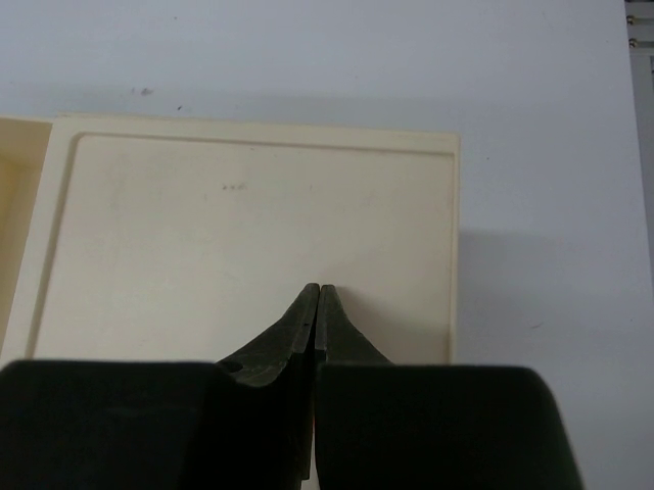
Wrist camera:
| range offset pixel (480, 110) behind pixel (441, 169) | 26.1 centimeters. |
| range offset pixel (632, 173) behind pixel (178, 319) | 25.1 centimeters. |
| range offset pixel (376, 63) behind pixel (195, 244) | 27.5 centimeters. |
